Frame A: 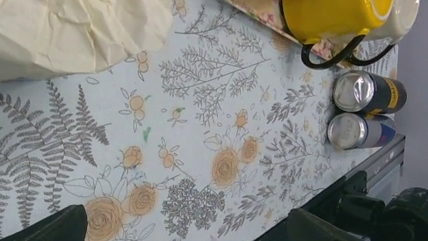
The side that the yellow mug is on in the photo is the right.
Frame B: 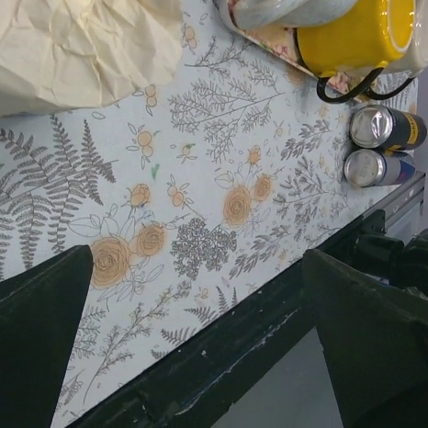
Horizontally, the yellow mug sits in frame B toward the right.
